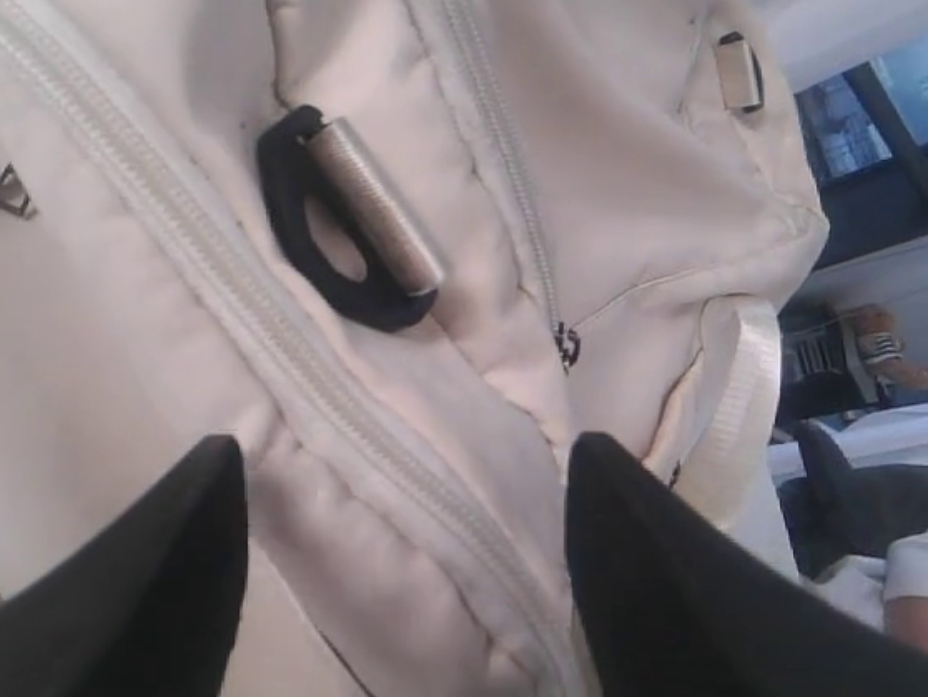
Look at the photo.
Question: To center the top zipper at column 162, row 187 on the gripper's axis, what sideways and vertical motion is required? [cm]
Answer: Left 4.0 centimeters, up 3.8 centimeters

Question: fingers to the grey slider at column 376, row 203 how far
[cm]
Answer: 6.8 centimeters

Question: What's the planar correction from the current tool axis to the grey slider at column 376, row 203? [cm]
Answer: Left 0.6 centimeters, up 2.6 centimeters

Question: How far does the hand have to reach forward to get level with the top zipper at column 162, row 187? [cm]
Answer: 3.1 centimeters

